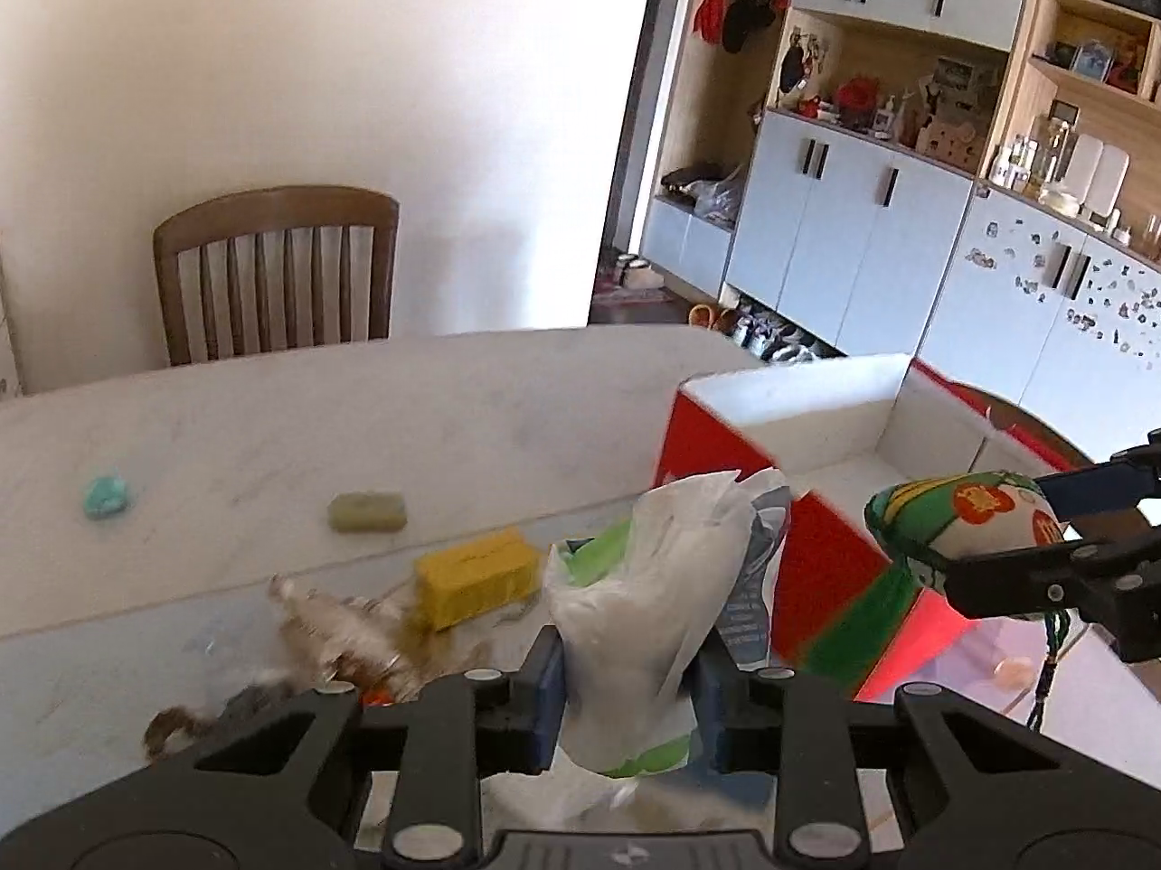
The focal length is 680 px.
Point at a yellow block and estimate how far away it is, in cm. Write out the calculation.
Location: (477, 578)
Edge pixels: (463, 542), (487, 613)
Span in pixels = sqrt((487 - 463)^2 + (613 - 542)^2) = 75 px
Actual span ≈ 4.4 cm
Distance from the camera = focal length * actual span / span in pixels = 680 * 4.4 / 75 = 39.9 cm
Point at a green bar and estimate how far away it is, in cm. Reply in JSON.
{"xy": [368, 513], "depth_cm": 41.9}
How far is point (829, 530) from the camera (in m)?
0.344
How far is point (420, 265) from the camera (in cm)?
129.0
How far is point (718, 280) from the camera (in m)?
2.895
